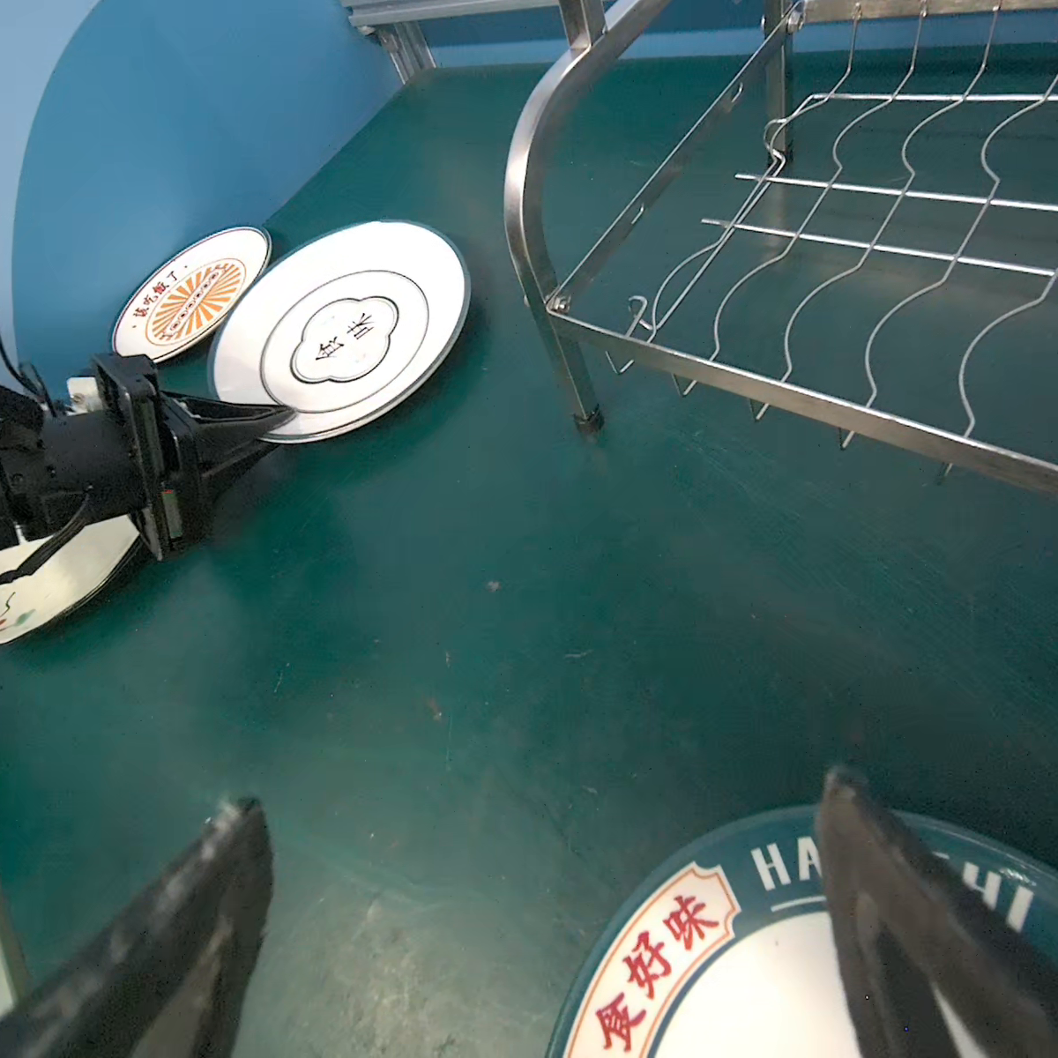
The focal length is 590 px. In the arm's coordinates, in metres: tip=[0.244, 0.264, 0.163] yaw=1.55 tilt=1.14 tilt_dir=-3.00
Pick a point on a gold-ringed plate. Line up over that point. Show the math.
Gold-ringed plate: at (340, 336)
Where the gripper would land: (658, 910)
Offset right in the image ≈ -0.201 m
Offset up in the image ≈ 0.350 m
Image right, in the arm's axes = (cos(yaw), sin(yaw)) = (cos(1.55), sin(1.55)) = (0.021, 1.000)
Image up, in the arm's axes = (-sin(yaw), cos(yaw)) = (-1.000, 0.021)
Move = offset right * image right + offset up * image up = -0.201 * (0.021, 1.000) + 0.350 * (-1.000, 0.021) = (-0.354, -0.194) m
Target = tip + move = (0.244, 0.264) + (-0.354, -0.194) = (-0.110, 0.070) m
Length of the move = sqrt((-0.354)^2 + (-0.194)^2) = 0.404 m
Lined up before the move (within 0.02 m)? 0.404 >= 0.02, so no
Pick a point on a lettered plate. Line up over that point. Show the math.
Lettered plate: at (714, 1009)
Where the gripper would land: (658, 910)
Offset right in the image ≈ 0.012 m
Offset up in the image ≈ -0.024 m
Image right, in the arm's axes = (cos(yaw), sin(yaw)) = (cos(1.55), sin(1.55)) = (0.021, 1.000)
Image up, in the arm's axes = (-sin(yaw), cos(yaw)) = (-1.000, 0.021)
Move = offset right * image right + offset up * image up = 0.012 * (0.021, 1.000) + (-0.024) * (-1.000, 0.021) = (0.024, 0.011) m
Target = tip + move = (0.244, 0.264) + (0.024, 0.011) = (0.268, 0.275) m
Length of the move = sqrt(0.024^2 + 0.011^2) = 0.026 m
Lined up before the move (within 0.02 m)? 0.026 >= 0.02, so no
